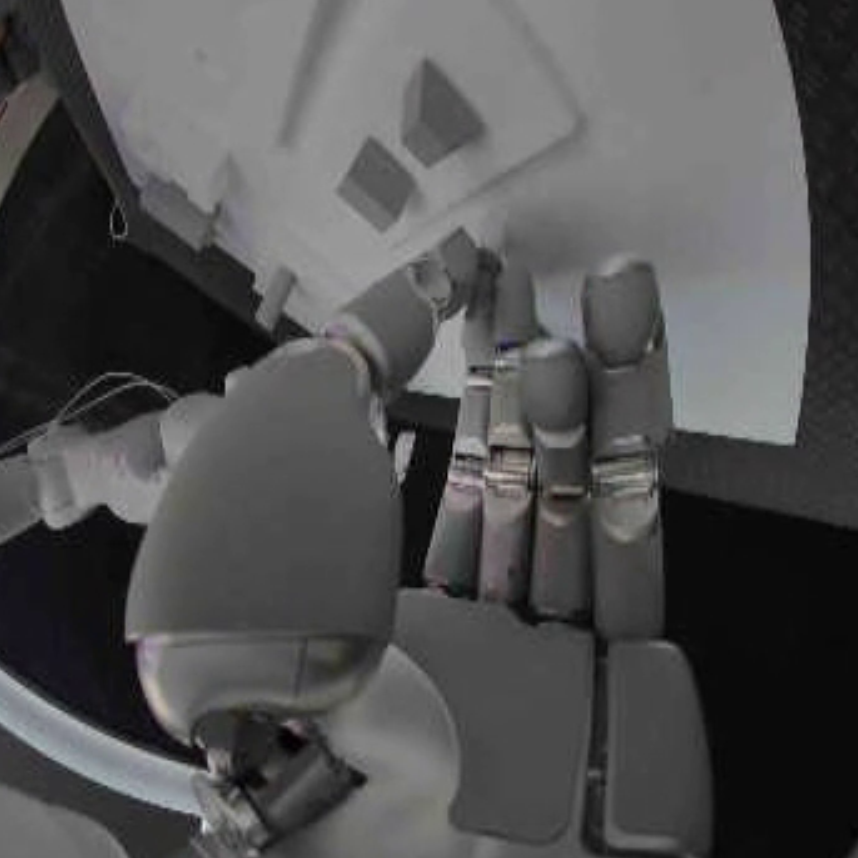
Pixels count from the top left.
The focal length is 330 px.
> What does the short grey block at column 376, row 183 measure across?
2.1 cm
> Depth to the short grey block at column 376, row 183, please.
10.0 cm
